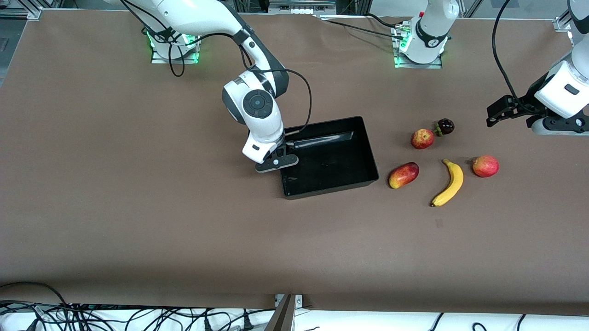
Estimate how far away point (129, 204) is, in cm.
106.3
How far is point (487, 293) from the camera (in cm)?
97.3
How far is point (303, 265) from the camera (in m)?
0.998
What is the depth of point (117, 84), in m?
1.227
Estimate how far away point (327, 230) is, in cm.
103.6
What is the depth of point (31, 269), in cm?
99.7
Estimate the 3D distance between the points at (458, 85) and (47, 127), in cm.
163.5
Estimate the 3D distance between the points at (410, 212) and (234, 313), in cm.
67.8
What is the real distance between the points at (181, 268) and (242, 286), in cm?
21.3
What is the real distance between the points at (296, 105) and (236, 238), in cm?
55.5
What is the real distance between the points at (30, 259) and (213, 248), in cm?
61.3
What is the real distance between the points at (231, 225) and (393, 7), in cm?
208.0
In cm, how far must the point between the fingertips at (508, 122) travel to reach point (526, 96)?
11.7
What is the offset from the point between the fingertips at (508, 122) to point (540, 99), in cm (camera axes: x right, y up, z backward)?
-8.0, 1.1, 18.7
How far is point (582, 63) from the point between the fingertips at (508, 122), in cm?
23.8
